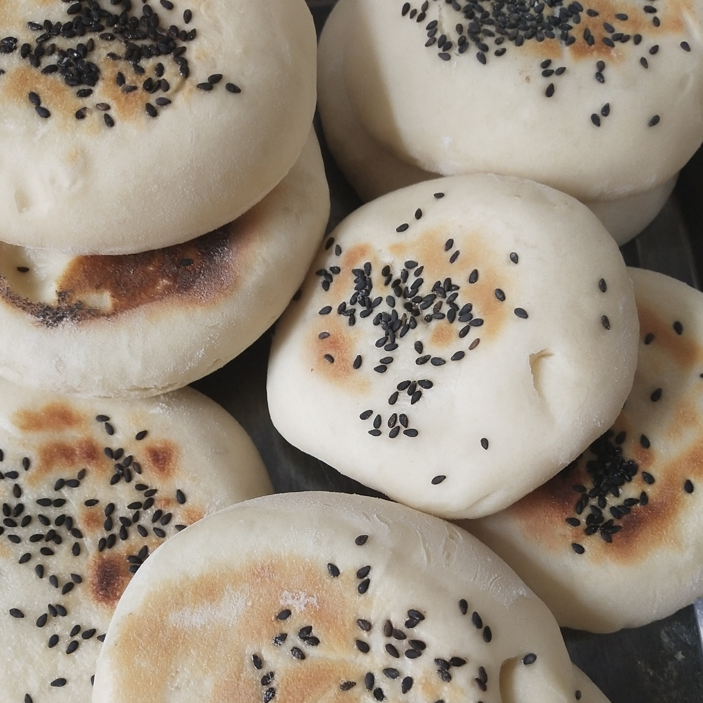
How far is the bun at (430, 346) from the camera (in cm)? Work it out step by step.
Opposite edges: (271, 346), (638, 346)
Real size ≈ 8.9 cm
Size in pixels = 638 − 271 = 367 px
Focal length ≈ 990 px
Distance = focal length × real size / size in pixels = 990 × 8.9 / 367 = 24.0 cm
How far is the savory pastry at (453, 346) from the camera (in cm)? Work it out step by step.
Opposite edges: (271, 346), (637, 346)
Real size ≈ 8.9 cm
Size in pixels = 637 − 271 = 366 px
Distance = focal length × real size / size in pixels = 990 × 8.9 / 366 = 24.1 cm
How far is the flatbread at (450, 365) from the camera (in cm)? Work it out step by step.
Opposite edges: (270, 346), (637, 344)
Real size ≈ 8.9 cm
Size in pixels = √((637 − 270)² + (346 − 344)²) = 367 px
Distance = focal length × real size / size in pixels = 990 × 8.9 / 367 = 24.0 cm
